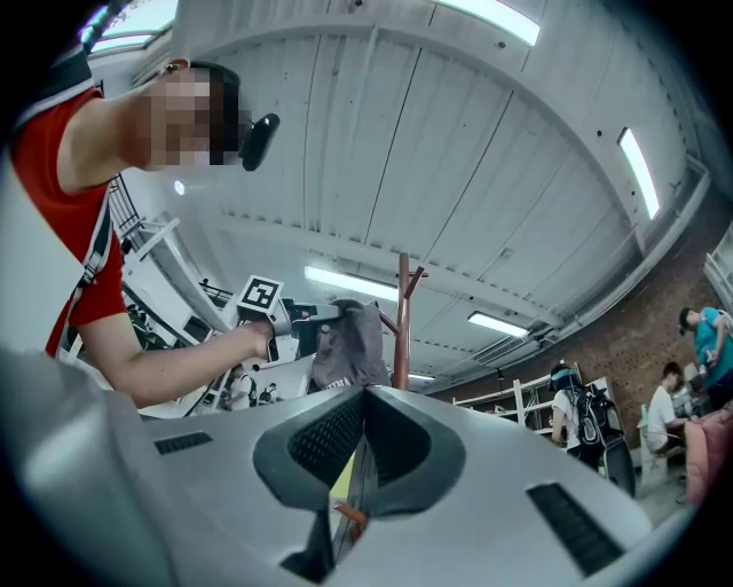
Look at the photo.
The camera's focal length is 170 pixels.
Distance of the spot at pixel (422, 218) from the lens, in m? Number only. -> 1.574
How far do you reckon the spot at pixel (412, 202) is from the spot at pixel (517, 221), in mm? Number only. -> 1093
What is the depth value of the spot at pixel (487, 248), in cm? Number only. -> 165.3
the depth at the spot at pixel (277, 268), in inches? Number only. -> 96.5
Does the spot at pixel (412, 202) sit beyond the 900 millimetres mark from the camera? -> Yes.
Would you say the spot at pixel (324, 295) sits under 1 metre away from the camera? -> No.
